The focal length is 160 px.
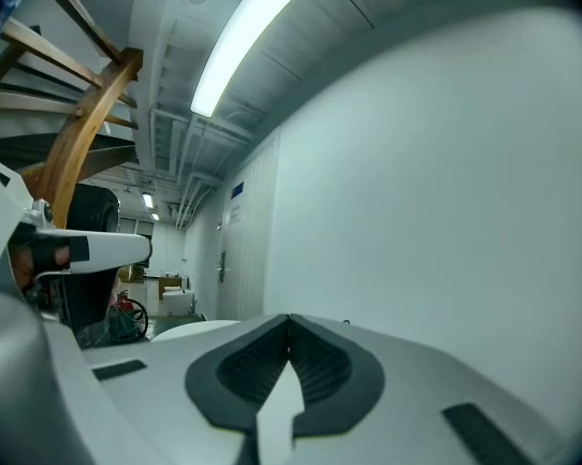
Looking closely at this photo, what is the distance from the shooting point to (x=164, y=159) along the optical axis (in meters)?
1.94

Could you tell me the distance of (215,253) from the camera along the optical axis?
1.82 meters

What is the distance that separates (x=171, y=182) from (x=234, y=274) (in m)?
2.24

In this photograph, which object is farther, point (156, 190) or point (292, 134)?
point (156, 190)

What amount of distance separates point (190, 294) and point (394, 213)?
10.951ft

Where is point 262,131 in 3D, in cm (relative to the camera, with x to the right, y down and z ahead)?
(-25.7, -91.8, 133.2)

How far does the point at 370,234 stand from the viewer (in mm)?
524

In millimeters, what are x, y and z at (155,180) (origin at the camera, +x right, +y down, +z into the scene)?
(-2282, -878, 2205)

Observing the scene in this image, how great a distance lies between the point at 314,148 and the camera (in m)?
0.80

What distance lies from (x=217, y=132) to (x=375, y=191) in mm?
1529

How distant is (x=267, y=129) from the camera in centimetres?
125.5

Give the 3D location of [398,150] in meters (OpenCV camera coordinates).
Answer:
(0.373, -0.284, 0.471)

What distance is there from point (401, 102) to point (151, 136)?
2120 millimetres

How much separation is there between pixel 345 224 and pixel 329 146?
401 millimetres

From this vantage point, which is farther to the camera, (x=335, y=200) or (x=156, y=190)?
(x=156, y=190)

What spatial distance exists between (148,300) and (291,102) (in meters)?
4.35

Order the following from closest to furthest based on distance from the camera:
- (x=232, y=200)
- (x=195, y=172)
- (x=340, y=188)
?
(x=340, y=188)
(x=232, y=200)
(x=195, y=172)

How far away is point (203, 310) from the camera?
2053 millimetres

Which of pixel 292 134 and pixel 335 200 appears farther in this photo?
pixel 292 134

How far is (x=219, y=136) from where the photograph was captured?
4.617ft

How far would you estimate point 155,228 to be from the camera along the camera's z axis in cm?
363.5

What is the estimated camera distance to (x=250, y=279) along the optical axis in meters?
1.08

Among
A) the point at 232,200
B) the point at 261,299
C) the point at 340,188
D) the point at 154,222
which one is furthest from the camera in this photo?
the point at 154,222
